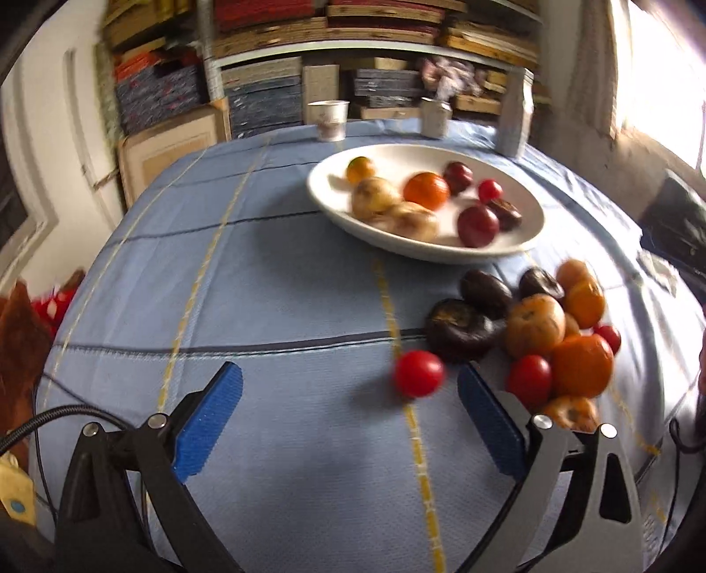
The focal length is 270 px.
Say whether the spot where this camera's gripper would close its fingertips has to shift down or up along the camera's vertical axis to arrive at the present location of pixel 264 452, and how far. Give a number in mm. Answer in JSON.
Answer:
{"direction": "down", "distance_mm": 53}

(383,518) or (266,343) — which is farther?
(266,343)

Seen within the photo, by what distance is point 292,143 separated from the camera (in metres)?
0.500

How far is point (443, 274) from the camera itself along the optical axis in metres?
0.213

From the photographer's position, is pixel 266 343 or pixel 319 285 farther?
pixel 319 285

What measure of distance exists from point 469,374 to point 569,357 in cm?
8.0

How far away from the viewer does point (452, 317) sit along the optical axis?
0.528 ft

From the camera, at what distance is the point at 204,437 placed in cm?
7.1

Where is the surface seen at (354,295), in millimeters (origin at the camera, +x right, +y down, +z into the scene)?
(4, 4, 201)

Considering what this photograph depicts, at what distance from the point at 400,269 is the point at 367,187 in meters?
0.075

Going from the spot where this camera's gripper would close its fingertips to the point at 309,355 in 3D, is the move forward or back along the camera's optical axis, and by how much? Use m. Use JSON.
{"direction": "forward", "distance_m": 0.037}

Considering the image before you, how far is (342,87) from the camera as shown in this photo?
3.784ft

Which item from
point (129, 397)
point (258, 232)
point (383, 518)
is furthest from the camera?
point (258, 232)

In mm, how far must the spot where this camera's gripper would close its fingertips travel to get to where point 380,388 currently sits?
34

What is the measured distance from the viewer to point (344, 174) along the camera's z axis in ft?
0.964

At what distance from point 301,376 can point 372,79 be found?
1.427 meters

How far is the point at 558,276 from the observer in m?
0.186

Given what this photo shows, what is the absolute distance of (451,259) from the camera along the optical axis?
0.626 ft

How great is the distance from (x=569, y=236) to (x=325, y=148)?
0.430m

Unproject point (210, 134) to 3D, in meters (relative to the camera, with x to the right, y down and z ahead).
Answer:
(-0.660, -0.744, 1.012)

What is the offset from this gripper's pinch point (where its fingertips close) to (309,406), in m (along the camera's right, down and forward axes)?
(-0.022, 0.031, 0.012)

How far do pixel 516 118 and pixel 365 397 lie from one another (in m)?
0.587

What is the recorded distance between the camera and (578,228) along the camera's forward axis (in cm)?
27.0

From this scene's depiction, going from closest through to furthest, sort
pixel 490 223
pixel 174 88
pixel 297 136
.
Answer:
1. pixel 490 223
2. pixel 297 136
3. pixel 174 88

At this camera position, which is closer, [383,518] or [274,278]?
[383,518]

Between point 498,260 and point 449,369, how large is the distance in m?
0.129

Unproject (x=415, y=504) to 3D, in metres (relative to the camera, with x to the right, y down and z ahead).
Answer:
(0.033, 0.105, 0.099)
